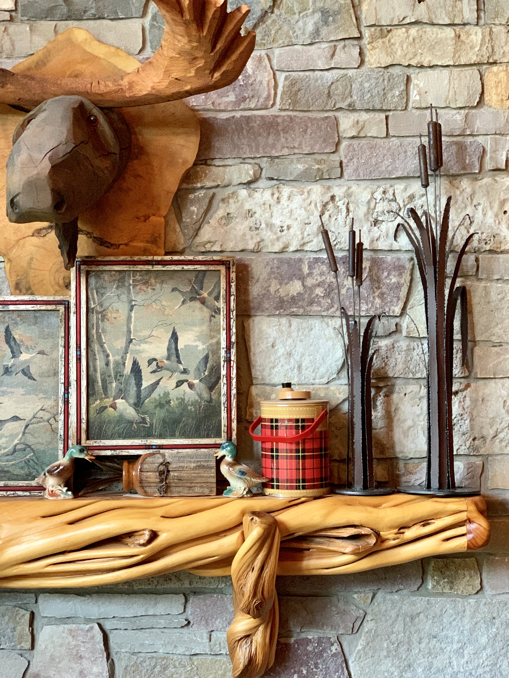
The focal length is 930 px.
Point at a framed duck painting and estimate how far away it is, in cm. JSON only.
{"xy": [153, 353], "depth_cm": 229.6}
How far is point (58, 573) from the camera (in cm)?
206.9
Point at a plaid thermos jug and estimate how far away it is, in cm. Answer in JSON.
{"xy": [294, 444], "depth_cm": 215.2}
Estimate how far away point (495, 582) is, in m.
2.28
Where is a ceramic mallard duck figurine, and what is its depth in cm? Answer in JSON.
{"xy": [62, 473], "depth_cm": 214.2}
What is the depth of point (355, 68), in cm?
239.4
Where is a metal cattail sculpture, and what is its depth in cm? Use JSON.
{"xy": [438, 320], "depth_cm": 222.0}
